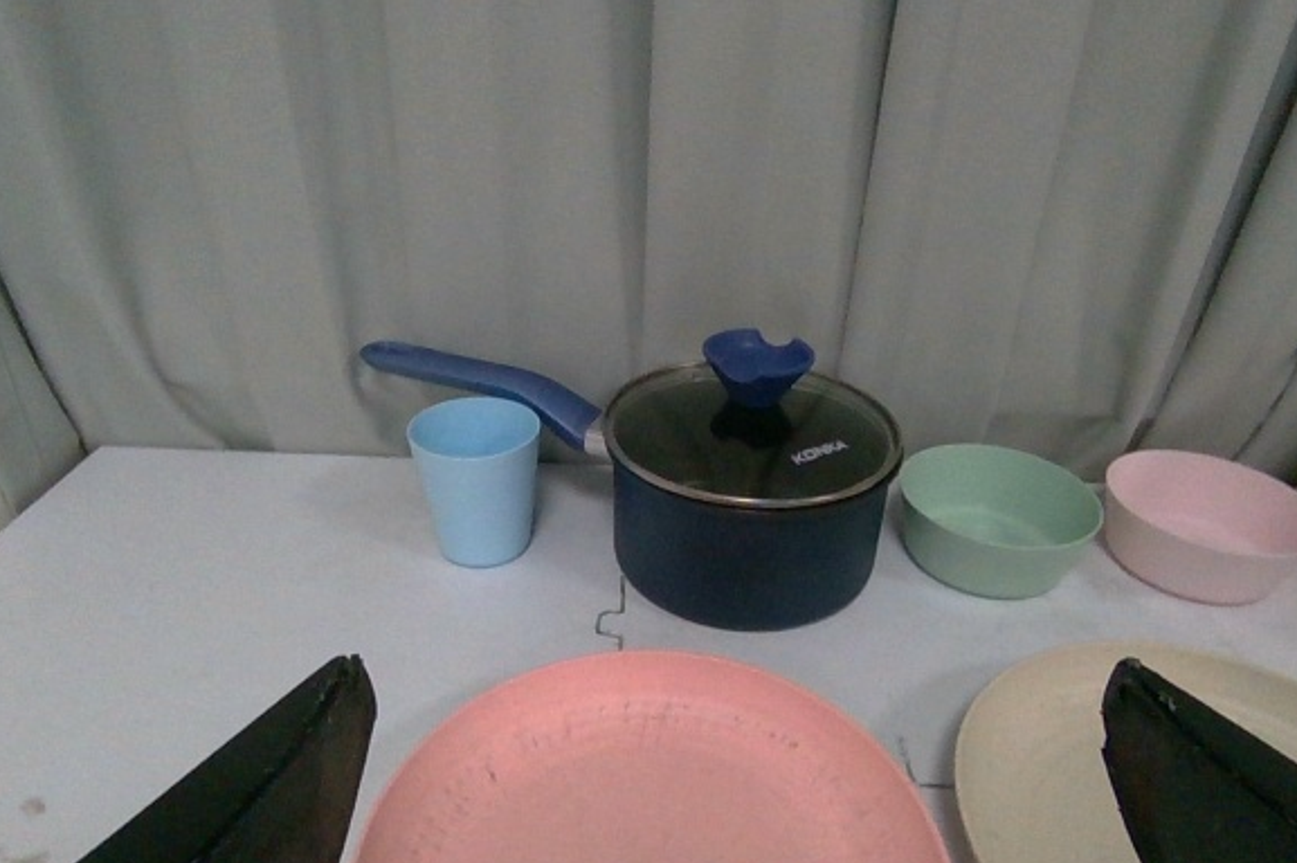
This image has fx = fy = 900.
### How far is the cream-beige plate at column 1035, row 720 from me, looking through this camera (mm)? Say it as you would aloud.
four hundred thirty-three millimetres

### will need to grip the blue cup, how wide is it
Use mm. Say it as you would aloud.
sixty-seven millimetres

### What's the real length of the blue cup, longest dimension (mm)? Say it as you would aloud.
one hundred two millimetres

